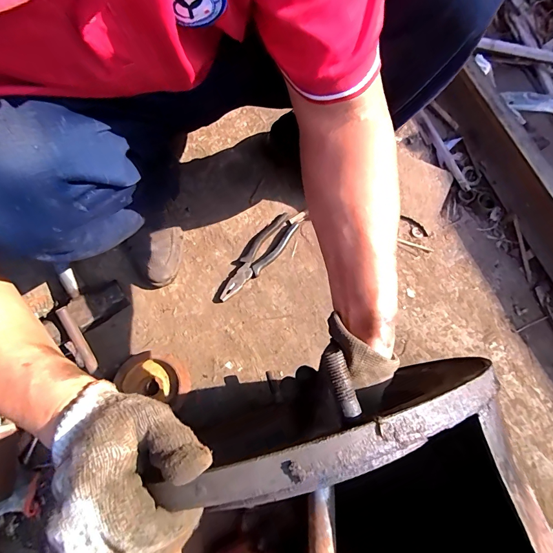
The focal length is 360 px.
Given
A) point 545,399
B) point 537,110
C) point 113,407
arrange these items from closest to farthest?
1. point 113,407
2. point 545,399
3. point 537,110

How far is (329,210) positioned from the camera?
353mm

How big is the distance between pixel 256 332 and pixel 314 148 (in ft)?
1.227

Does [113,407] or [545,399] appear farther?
[545,399]

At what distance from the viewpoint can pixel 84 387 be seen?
284 millimetres

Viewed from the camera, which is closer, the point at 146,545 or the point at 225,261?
the point at 146,545

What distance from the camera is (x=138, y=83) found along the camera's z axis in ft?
0.963

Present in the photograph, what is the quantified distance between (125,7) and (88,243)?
21.2cm

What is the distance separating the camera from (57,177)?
0.260 metres

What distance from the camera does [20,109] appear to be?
0.250m

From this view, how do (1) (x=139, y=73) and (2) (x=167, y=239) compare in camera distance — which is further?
(2) (x=167, y=239)

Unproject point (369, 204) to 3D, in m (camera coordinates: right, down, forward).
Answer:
(0.086, -0.067, 0.332)

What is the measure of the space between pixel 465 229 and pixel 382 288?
1.608 ft

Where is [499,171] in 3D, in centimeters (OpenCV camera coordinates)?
(43.5, -20.5, 70.4)

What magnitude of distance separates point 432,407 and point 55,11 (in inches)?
12.87

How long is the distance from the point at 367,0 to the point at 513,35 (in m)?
0.739

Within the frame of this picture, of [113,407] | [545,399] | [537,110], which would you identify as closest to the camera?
[113,407]

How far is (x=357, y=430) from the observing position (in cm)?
21.2

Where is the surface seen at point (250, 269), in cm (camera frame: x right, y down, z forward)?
(-4.7, -1.3, 66.3)

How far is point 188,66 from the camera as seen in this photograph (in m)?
0.274

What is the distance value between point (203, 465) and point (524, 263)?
0.716m

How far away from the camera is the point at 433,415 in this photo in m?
0.226

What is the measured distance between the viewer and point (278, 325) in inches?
25.57
